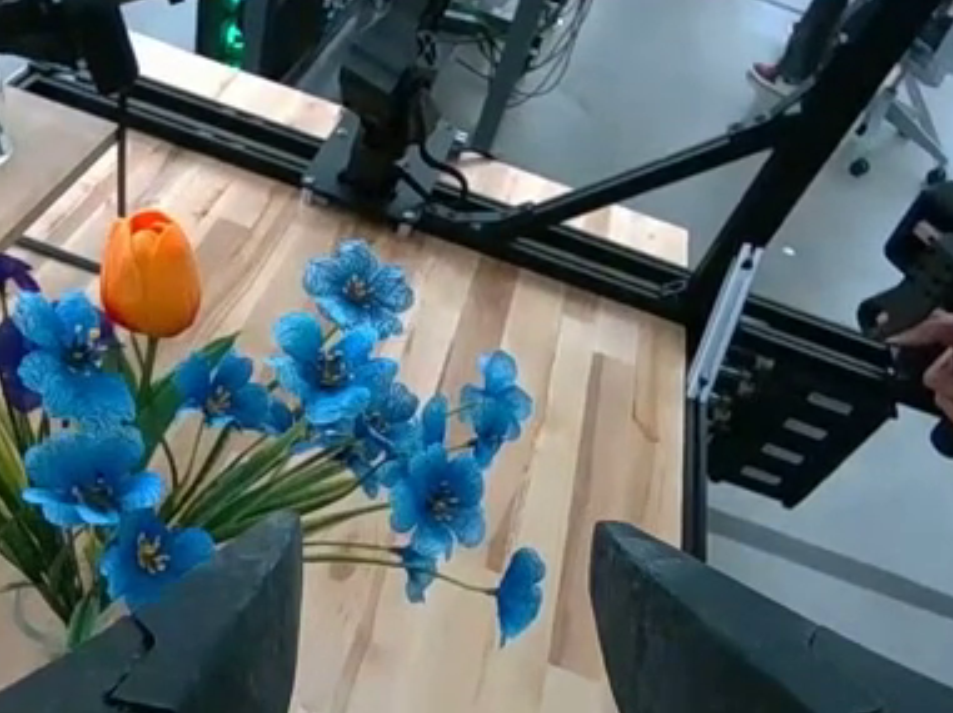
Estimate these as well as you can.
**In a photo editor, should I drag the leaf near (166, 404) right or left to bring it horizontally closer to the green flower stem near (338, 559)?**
Right.

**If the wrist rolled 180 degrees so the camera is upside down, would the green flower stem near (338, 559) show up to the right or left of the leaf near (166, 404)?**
Left.

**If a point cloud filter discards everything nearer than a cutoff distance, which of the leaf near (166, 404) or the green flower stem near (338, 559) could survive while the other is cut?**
The green flower stem.

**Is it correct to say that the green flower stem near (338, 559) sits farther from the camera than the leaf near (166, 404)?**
Yes.

